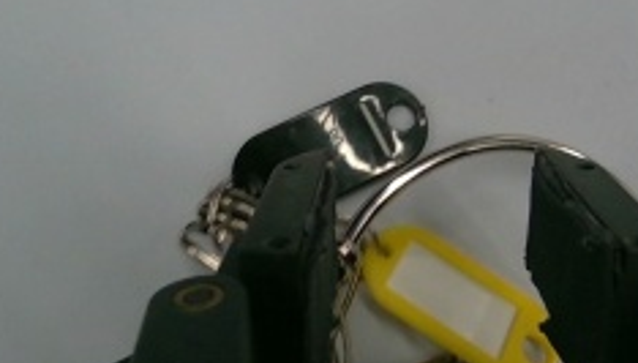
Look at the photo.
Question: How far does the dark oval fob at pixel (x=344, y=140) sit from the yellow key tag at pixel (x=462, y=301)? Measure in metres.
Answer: About 0.046 metres.

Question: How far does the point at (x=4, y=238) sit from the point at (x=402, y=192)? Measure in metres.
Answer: About 0.093 metres.

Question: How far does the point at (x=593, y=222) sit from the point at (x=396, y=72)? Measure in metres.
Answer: About 0.078 metres.

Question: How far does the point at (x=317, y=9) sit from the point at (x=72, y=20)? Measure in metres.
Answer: About 0.061 metres.

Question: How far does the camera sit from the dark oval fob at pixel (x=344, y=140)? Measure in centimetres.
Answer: About 14.0 centimetres.

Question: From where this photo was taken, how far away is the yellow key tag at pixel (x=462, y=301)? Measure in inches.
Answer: About 5.1 inches.

